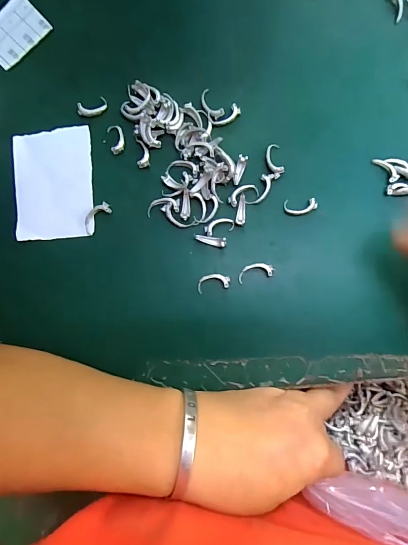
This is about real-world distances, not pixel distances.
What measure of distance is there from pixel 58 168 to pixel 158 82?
0.296 ft

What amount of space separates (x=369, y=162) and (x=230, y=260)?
0.113m

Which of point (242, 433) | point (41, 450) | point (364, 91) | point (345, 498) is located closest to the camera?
point (41, 450)

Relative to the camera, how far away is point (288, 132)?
0.805ft

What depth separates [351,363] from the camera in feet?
0.759

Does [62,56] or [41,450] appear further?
[62,56]

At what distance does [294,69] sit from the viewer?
24.9 cm

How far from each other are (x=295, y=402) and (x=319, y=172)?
0.149m

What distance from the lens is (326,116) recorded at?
24.4 cm

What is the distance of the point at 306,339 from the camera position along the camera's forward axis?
23.6 cm

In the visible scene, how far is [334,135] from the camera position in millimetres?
244

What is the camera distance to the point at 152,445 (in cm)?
18.2

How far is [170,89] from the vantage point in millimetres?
248

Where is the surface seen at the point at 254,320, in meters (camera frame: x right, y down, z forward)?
(0.033, 0.032, 0.239)

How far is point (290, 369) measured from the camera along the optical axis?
0.232 m

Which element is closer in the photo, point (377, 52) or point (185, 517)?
point (185, 517)

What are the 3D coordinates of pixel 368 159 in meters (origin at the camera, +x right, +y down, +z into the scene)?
(0.110, -0.075, 0.242)

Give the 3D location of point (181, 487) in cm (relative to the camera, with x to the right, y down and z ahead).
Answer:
(-1.1, 10.7, 18.1)

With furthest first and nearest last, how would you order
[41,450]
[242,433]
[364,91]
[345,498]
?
[364,91]
[345,498]
[242,433]
[41,450]

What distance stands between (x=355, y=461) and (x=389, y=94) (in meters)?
0.271

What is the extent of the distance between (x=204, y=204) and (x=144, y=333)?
94 mm

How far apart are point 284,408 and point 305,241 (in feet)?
0.349

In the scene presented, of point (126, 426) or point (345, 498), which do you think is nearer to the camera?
point (126, 426)
